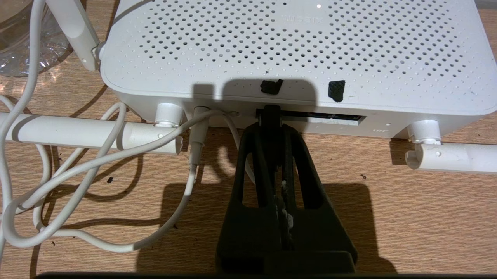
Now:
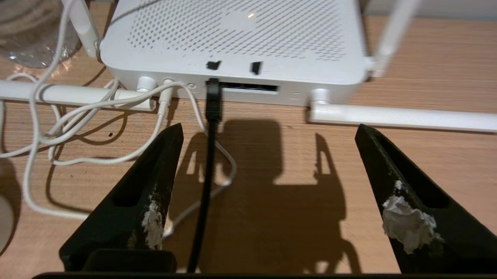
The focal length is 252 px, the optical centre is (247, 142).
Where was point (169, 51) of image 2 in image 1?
[203, 64]
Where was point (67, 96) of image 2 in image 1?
[52, 135]
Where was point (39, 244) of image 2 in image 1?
out of view
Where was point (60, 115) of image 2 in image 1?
[48, 156]
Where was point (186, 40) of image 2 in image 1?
[226, 47]
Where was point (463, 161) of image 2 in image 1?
out of view
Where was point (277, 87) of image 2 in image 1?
[364, 117]
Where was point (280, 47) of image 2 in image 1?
[369, 56]
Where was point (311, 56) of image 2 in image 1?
[416, 70]
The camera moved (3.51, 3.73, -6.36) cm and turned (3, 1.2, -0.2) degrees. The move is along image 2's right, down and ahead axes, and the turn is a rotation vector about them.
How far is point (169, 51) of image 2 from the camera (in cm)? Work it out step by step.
Same point in image 1: (203, 64)
Lens distortion: small
Without the rotation = (203, 64) rotated by (-3, -1.2, 0.2) degrees = (198, 78)
Disparity in x = 198 - 169 = 29 px
Pixels from centre = 198 - 247 = -49 px
Depth = (focal length * move right - pixels from centre * move ahead) / disparity = (252 * 3.51 - (-49) * (-6.36)) / 29 = (884.52 - 311.64) / 29 = 572.88 / 29 = 19.8 cm
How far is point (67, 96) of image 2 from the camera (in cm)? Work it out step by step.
Same point in image 1: (52, 135)
Lens distortion: small
Without the rotation = (52, 135) rotated by (-3, -1.2, 0.2) degrees = (43, 147)
Disparity in y = 147 - 96 = 51 px
Pixels from centre = 147 - 142 = 5 px
Depth = (focal length * move down - pixels from centre * move ahead) / disparity = (252 * 3.73 - 5 * (-6.36)) / 51 = (939.96 - (-31.8)) / 51 = 971.76 / 51 = 19.1 cm
